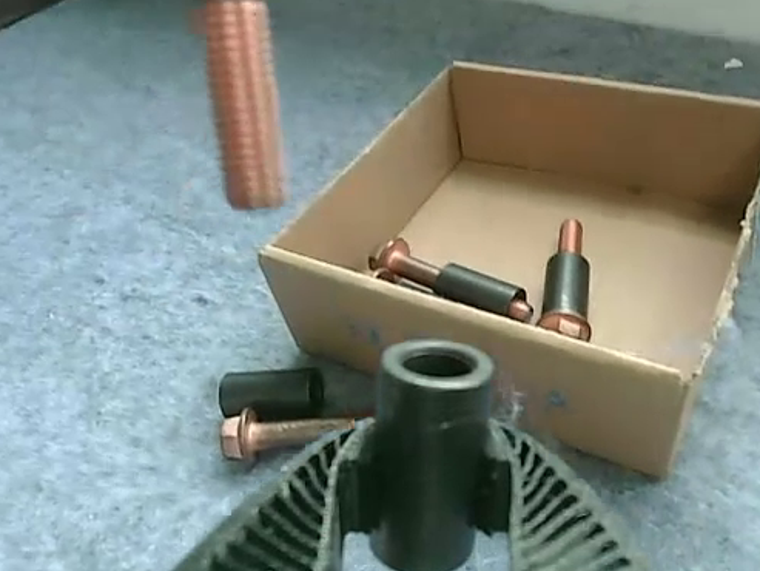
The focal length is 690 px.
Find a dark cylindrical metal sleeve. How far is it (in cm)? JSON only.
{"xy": [433, 383], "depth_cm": 10.6}
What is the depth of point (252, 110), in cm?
10.0
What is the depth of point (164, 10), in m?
0.56
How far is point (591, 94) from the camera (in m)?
0.31
